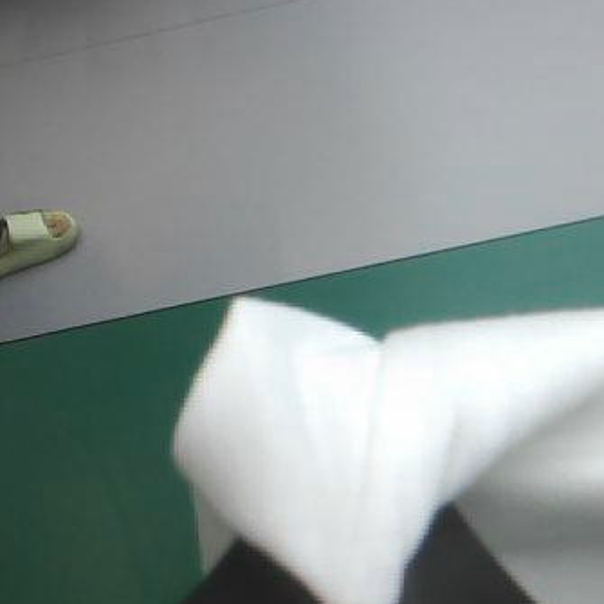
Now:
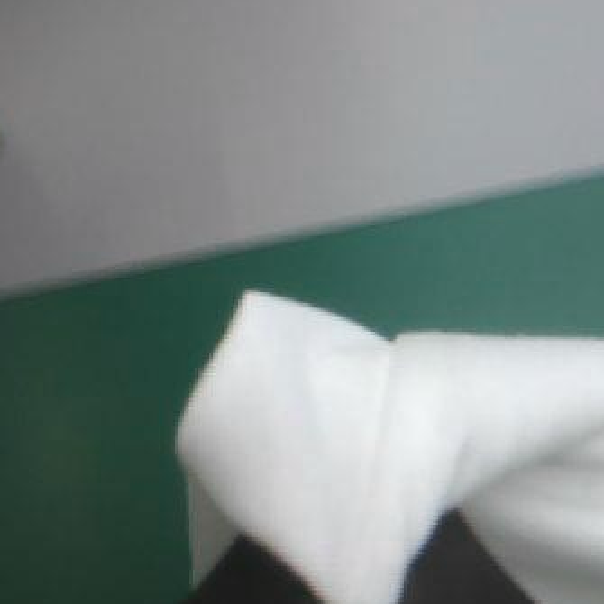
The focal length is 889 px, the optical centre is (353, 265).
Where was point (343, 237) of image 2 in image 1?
[395, 258]
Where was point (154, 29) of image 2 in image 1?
[218, 139]
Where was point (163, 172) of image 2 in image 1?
[225, 260]
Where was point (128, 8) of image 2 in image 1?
[196, 121]
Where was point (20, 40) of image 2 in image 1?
[100, 150]
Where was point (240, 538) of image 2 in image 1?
on the gripper
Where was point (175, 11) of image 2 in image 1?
[237, 123]
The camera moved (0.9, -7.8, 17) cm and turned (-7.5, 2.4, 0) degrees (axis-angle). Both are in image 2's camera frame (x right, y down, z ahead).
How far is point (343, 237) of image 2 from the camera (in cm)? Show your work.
Match in image 1: (395, 258)
Lens distortion: small
Without the rotation = (395, 258) rotated by (7.5, -2.4, 0) degrees = (358, 141)
Disparity in y = 141 - 237 = -96 px
Pixels from centre = 141 - 265 = -124 px
Depth = (focal length × move down - pixels from centre × move ahead) / disparity = (889 × (-7.8) - (-124) × 17) / (-96) = (-6934.2 - (-2108)) / (-96) = -4826.2 / (-96) = 50.3 cm
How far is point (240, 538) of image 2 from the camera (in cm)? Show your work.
Match in image 1: it moves with the camera, so can't triangulate
Depth ≈ 8.9 cm
